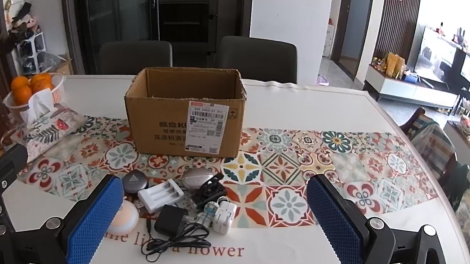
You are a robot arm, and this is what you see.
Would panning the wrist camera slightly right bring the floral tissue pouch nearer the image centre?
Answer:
no
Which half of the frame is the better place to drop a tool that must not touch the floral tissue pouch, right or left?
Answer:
right
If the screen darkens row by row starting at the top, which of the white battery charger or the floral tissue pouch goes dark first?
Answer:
the floral tissue pouch
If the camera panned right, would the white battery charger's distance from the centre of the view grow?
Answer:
yes
